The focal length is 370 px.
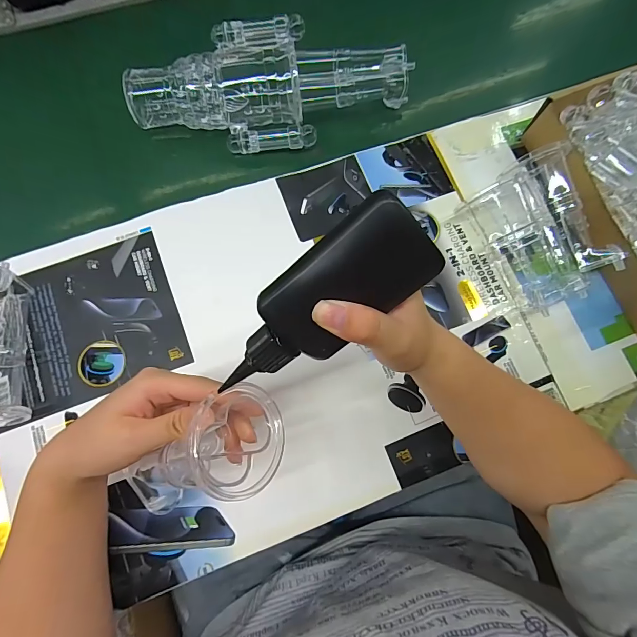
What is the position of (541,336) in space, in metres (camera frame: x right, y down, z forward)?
(0.227, 0.018, 0.375)

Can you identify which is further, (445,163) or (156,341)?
(445,163)

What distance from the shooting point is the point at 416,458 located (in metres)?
0.342

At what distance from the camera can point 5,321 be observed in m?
0.334

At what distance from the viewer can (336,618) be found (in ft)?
0.927

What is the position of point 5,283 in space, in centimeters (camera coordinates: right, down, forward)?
(-26.8, -3.0, 31.7)

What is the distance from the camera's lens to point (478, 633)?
0.231 meters

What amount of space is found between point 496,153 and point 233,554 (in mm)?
488

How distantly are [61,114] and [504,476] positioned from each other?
0.617 meters

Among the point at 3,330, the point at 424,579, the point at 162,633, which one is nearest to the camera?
the point at 424,579

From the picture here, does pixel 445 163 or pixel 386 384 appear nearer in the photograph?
pixel 386 384

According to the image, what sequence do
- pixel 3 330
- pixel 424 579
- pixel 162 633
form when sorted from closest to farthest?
pixel 424 579
pixel 3 330
pixel 162 633

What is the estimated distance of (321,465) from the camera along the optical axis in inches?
13.15

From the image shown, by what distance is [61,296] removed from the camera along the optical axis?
35.9 centimetres

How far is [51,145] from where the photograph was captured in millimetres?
449

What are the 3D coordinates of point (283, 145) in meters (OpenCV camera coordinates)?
(-0.039, -0.194, 0.415)

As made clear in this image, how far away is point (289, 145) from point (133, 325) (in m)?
0.254

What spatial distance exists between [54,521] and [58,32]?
1.791 feet

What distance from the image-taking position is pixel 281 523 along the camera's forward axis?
1.066 feet

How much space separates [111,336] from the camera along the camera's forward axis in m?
0.353

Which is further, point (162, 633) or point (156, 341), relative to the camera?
point (162, 633)

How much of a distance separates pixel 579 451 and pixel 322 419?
0.675 feet

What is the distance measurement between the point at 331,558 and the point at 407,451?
6.33 inches
